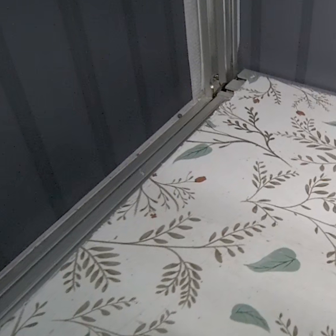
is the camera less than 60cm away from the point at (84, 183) Yes.
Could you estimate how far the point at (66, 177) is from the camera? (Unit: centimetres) 34.2
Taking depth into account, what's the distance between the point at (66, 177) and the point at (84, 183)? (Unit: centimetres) 1.9
